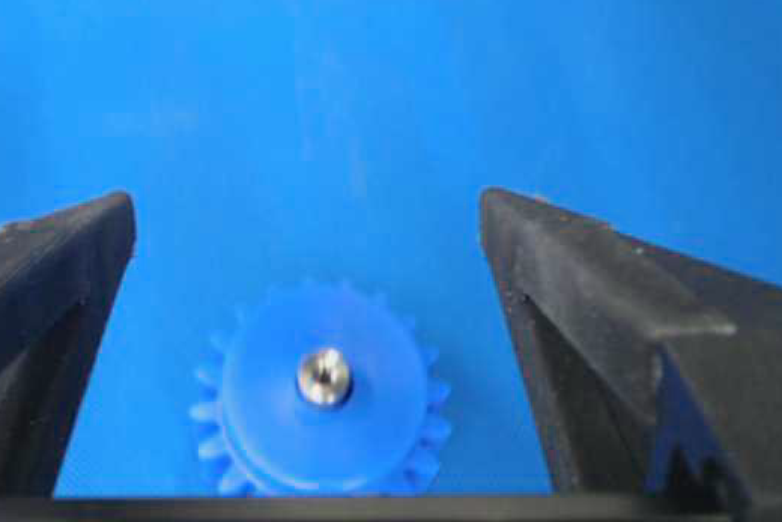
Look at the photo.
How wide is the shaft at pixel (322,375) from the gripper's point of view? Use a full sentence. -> Width-wise, the shaft at pixel (322,375) comes in at 1.2 cm.
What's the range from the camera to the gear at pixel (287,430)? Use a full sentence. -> The camera is separated from the gear at pixel (287,430) by 22.0 cm.
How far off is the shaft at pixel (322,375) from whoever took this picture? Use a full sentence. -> The camera sees the shaft at pixel (322,375) at a depth of 22.4 cm.
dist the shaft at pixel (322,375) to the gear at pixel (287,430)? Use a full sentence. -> Taking depth into account, the shaft at pixel (322,375) and the gear at pixel (287,430) are 1.5 cm apart.
